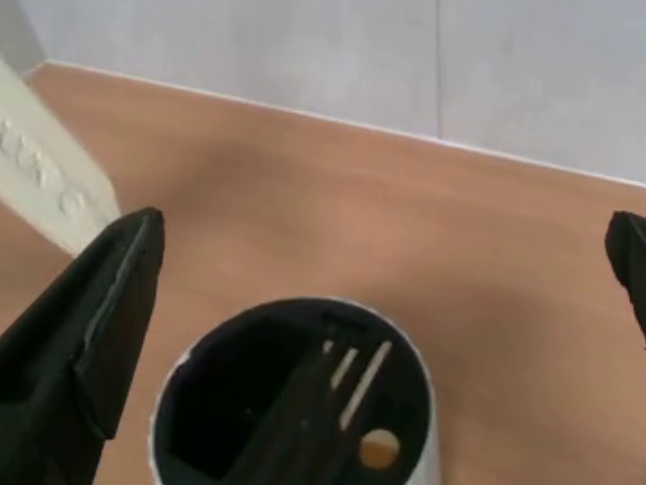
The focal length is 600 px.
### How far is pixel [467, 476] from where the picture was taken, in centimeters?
The distance between the lens and pixel [467, 476] is 44.3 cm.

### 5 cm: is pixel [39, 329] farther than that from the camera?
yes

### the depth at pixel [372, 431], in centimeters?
The range from the camera to pixel [372, 431] is 28.4 cm.

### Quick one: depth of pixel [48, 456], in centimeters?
The distance from the camera to pixel [48, 456] is 7.3 cm.

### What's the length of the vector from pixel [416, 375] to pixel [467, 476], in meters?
The direct distance between pixel [416, 375] and pixel [467, 476] works out to 0.194 m.

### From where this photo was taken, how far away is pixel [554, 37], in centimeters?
The z-distance from the camera to pixel [554, 37] is 57.4 cm.

